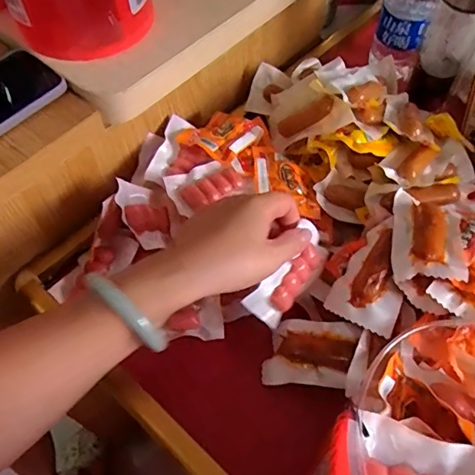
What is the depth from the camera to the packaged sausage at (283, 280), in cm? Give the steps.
Edges: (318, 231), (257, 318)
True size parallel to the image plane ~ 9.4 cm
Apparent size = sqrt((318 - 257)**2 + (318 - 231)**2) = 106 px
Focal length ~ 480 px
Distance from the camera = focal length * true size / apparent size = 480 * 9.4 / 106 = 42.6 cm
